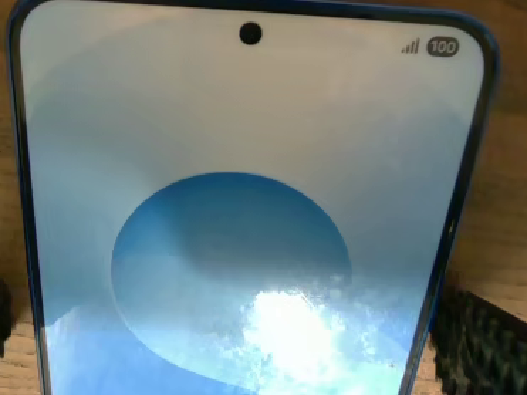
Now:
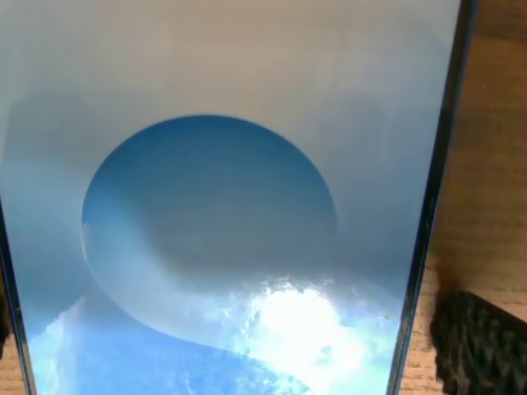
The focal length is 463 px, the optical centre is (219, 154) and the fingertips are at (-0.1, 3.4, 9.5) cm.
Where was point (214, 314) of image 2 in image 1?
[229, 353]
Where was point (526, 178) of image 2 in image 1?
out of view
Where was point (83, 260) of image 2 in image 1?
[107, 283]
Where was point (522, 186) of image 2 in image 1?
[526, 248]
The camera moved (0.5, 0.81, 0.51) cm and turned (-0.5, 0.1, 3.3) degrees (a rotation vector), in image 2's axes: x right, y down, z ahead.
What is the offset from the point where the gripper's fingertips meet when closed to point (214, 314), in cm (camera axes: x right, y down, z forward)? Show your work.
Same point in image 1: (229, 353)
Lens distortion: small
Corrected for the turn = (229, 353) rotated by (0.5, -0.1, -3.3) degrees = (239, 347)
Disparity in y = 347 - 314 = 33 px
Pixels from centre = 347 - 154 = 193 px
Depth = (focal length * move down - pixels from centre * move ahead) / disparity = (463 * 0.81 - 193 * 0.51) / 33 = (375.03 - 98.43) / 33 = 276.6 / 33 = 8.4 cm
Right of the camera = (x - centre x) * depth / focal length = (214 - 219) * 8.4 / 463 = -0.1 cm
Down from the camera = (y - centre y) * depth / focal length = (314 - 154) * 8.4 / 463 = 2.9 cm
From the fingertips = (right, down, depth) - fingertips = (-0.1, 2.9, 8.4) - (-0.1, 3.4, 9.5) = (0.0, -0.5, -1.1) cm
Between the fingers? yes
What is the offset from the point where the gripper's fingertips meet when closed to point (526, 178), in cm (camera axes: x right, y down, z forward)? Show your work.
Same point in image 1: out of view, so can't triangulate
Depth ≈ 8.4 cm
Right of the camera = (x - centre x) * depth / focal length = (526 - 219) * 8.4 / 463 = 5.6 cm
Down from the camera = (y - centre y) * depth / focal length = (178 - 154) * 8.4 / 463 = 0.4 cm
From the fingertips = (right, down, depth) - fingertips = (5.6, 0.4, 8.4) - (-0.1, 3.4, 9.5) = (5.7, -3.0, -1.1) cm
Between the fingers? no
